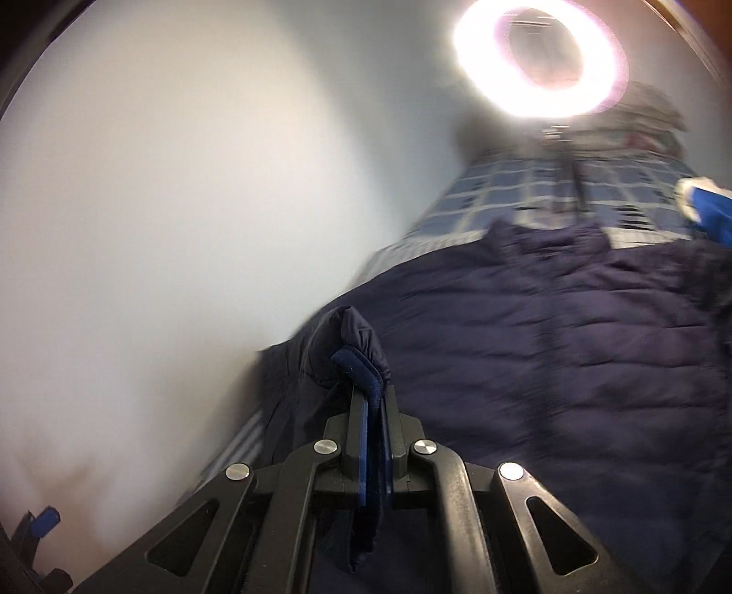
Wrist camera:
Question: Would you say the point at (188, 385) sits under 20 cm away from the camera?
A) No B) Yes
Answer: A

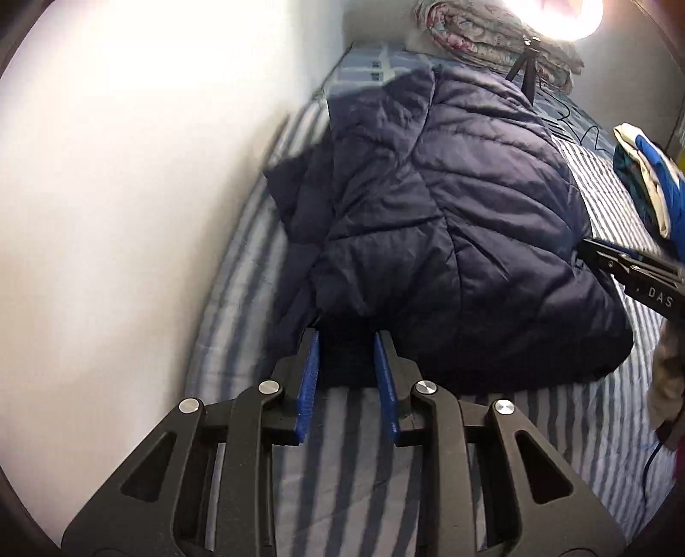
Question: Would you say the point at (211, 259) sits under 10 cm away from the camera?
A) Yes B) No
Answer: B

